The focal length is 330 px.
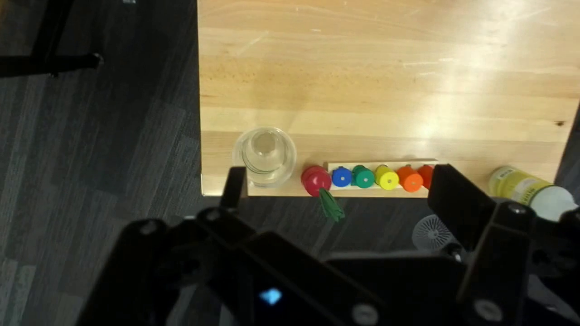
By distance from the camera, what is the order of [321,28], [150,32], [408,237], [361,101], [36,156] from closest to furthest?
1. [321,28]
2. [361,101]
3. [150,32]
4. [36,156]
5. [408,237]

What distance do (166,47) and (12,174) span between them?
0.908 meters

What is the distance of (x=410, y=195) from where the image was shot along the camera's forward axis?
67.1 centimetres

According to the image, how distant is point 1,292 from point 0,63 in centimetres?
143.3

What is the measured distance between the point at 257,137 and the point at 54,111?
1.259 metres

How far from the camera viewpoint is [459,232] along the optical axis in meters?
0.141

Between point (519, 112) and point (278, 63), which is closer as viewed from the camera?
point (278, 63)

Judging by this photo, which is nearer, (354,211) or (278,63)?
(278,63)

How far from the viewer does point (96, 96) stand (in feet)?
4.594

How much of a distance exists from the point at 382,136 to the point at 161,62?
110.1 centimetres

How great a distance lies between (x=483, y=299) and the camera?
0.072 metres

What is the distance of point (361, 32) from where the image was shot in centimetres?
55.9

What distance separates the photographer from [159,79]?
1.400m

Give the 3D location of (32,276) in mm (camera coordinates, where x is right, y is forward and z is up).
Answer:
(-1307, 1659, -590)

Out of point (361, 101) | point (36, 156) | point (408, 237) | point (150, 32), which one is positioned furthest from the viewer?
point (408, 237)

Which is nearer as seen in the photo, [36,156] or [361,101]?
[361,101]

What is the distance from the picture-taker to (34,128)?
4.661ft

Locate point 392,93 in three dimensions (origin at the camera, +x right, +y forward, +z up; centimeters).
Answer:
(17.9, 59.7, 11.9)

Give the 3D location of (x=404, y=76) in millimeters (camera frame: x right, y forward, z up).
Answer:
(198, 590, 147)

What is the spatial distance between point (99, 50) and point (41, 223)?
879 millimetres

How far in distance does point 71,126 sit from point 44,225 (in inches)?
20.91

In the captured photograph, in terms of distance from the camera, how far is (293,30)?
0.549 metres

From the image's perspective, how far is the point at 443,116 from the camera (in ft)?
2.038
